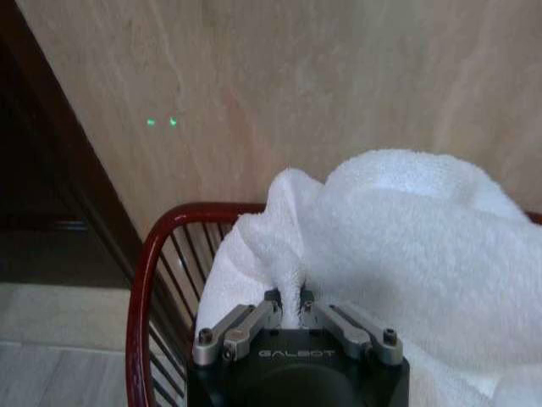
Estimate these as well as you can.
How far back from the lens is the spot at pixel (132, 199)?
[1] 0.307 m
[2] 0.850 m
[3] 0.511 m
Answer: 1
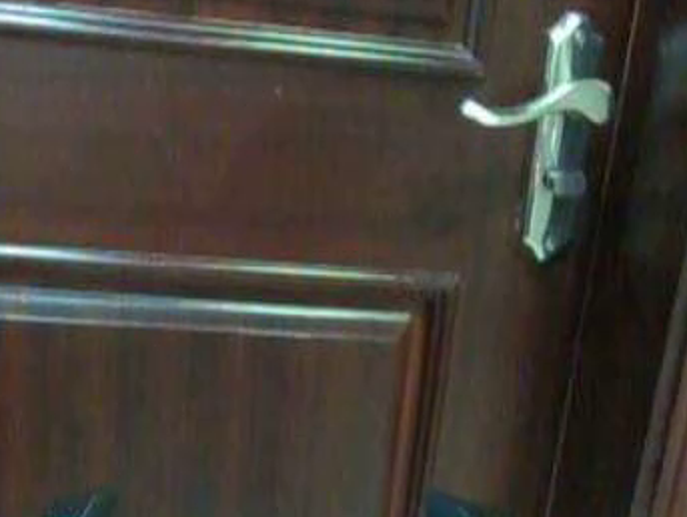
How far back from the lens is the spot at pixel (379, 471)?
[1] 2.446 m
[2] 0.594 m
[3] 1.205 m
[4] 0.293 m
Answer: 2
